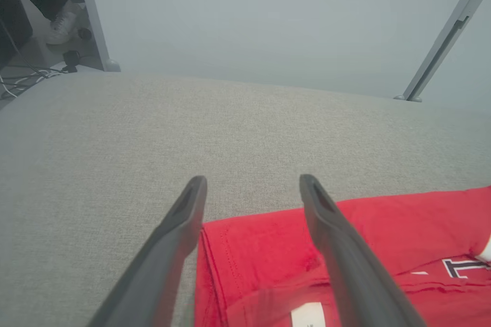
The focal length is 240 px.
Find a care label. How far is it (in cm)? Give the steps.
Location: (308, 314)
Edges: (290, 314), (324, 314)
Apparent span = 324 − 290 = 34 px
True span ≈ 2.6 cm
Depth = focal length × true span / apparent span = 240 × 2.6 / 34 = 18.4 cm
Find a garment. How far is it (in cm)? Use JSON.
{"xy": [382, 231], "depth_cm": 23.6}
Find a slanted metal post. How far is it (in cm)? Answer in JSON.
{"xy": [446, 39], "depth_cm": 68.3}
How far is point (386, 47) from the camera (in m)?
0.699
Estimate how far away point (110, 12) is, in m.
0.599
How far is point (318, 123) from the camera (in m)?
0.369
